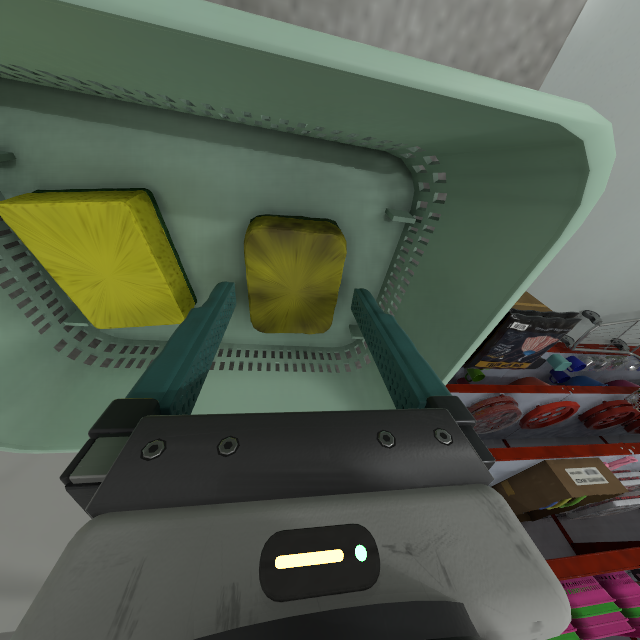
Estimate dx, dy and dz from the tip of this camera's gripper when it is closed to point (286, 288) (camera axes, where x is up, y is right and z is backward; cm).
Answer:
(0.6, -0.7, -0.5)

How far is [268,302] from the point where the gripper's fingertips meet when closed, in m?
0.025

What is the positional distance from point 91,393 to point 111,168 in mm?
171

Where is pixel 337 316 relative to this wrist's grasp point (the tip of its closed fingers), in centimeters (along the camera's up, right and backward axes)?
(-1.3, 3.4, -6.6)

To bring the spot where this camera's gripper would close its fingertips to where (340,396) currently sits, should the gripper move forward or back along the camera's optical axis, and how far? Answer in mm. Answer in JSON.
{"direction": "forward", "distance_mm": 62}

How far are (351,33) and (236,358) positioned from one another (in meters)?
0.235

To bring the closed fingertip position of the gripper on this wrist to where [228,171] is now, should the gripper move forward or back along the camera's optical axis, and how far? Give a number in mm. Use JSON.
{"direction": "back", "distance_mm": 20}

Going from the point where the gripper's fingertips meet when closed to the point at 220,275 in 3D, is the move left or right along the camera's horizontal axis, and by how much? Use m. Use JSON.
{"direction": "left", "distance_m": 0.064}

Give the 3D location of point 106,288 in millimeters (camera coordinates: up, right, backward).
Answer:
(21, -142, -158)

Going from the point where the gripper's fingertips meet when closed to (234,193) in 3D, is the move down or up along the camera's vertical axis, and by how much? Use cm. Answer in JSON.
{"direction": "up", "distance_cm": 6.6}

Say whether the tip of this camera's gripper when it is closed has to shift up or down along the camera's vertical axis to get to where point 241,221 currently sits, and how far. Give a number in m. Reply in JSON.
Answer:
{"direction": "up", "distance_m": 0.053}

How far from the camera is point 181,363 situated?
0.286ft

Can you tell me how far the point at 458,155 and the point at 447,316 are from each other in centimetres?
8.5

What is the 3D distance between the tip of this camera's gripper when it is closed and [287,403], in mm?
106

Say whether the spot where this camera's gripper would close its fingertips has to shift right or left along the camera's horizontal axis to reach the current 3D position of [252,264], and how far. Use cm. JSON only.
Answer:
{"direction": "left", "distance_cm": 2.8}

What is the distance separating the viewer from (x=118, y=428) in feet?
0.201

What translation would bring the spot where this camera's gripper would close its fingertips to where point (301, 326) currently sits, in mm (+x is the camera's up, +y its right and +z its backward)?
(-22, 1, -31)

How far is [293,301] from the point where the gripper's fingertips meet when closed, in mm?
13

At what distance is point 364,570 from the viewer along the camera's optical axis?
37 millimetres

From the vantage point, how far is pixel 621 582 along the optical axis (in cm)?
83.3
